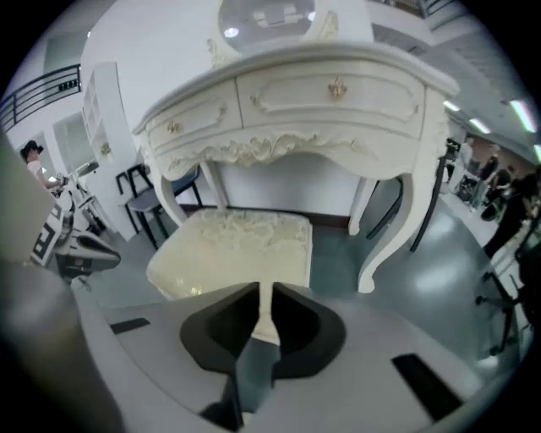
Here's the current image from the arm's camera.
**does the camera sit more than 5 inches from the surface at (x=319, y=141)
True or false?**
true

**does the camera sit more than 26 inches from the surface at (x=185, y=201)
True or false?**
true

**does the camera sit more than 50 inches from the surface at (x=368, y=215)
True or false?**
false

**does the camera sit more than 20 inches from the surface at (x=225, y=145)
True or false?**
false

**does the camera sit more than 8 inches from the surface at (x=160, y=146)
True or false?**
true

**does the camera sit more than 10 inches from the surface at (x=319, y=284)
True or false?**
true

